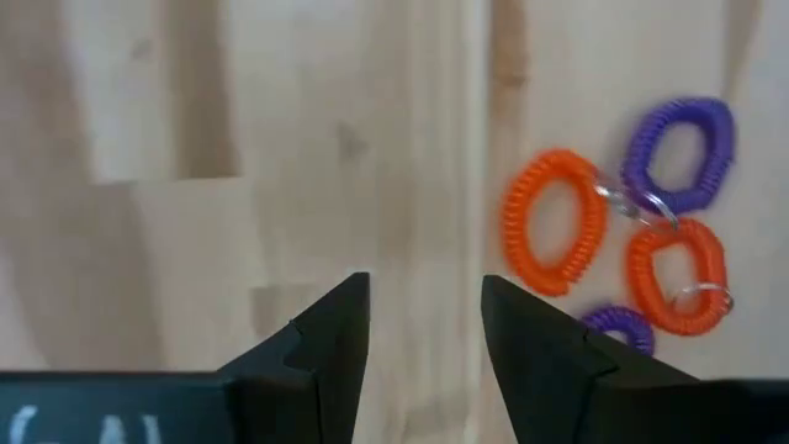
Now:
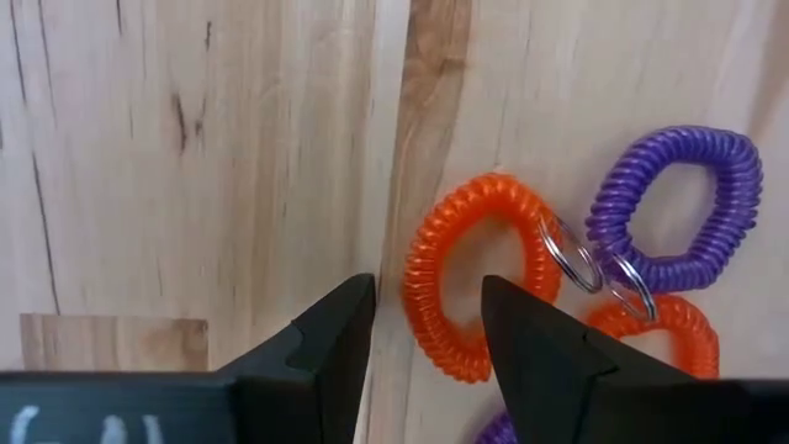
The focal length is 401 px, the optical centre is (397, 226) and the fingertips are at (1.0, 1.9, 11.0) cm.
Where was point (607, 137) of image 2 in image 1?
[626, 109]
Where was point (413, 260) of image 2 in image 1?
[505, 215]
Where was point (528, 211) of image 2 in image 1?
[580, 171]
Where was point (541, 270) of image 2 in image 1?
[592, 211]
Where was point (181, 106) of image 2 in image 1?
[345, 129]
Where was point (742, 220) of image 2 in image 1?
[726, 156]
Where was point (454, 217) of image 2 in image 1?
[530, 182]
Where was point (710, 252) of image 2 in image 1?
[707, 182]
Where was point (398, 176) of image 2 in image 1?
[489, 159]
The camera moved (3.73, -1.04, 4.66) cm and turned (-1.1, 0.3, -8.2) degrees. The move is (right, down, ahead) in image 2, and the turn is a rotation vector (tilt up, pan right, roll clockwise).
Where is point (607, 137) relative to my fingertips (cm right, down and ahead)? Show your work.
Same point in image 1: (626, 109)
Lens distortion: small, but the shift is too small to rely on once the turn is undone
Depth by eye ≈ 11.0 cm
Right of the camera = (x − centre x) × depth / focal length = (607 − 397) × 11.0 / 401 = 5.8 cm
Down from the camera = (y − centre y) × depth / focal length = (137 − 226) × 11.0 / 401 = -2.4 cm
Offset = (right, down, depth) − fingertips = (5.8, -2.4, 11.0) − (1.0, 1.9, 11.0) = (4.8, -4.3, 0.0) cm
Is that point where the fingertips would close? no
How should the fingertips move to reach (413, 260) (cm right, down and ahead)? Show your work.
Same point in image 1: (505, 215)
Lens distortion: small
Without the rotation = (505, 215) rotated by (1.1, -0.3, 8.2) degrees = (504, 223)
Parallax in x = 504 − 413 = 91 px
Pixels from centre = 504 − 397 = 107 px
Depth = (focal length × move right − pixels from centre × move ahead) / parallax = (401 × 3.73 − 107 × 4.66) / 91 = (1495.73 − 498.62) / 91 = 997.11 / 91 = 11.0 cm
Right of the camera = (x − centre x) × depth / focal length = (413 − 397) × 11.0 / 401 = 0.4 cm
Down from the camera = (y − centre y) × depth / focal length = (260 − 226) × 11.0 / 401 = 0.9 cm
Offset = (right, down, depth) − fingertips = (0.4, 0.9, 11.0) − (1.0, 1.9, 11.0) = (-0.6, -1.0, 0.0) cm
Is that point where the fingertips would close? yes
